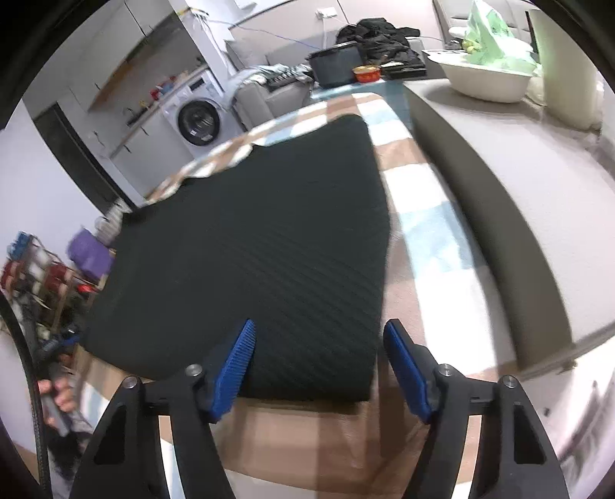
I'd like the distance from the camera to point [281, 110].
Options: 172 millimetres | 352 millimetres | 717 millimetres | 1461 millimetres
1461 millimetres
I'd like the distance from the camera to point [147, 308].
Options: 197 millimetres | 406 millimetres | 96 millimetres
197 millimetres
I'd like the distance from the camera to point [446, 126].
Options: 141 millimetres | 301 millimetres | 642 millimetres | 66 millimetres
141 millimetres
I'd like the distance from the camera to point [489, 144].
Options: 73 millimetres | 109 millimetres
109 millimetres
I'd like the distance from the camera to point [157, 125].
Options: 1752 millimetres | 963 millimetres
1752 millimetres
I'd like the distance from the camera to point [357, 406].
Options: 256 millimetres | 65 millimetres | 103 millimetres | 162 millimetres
103 millimetres
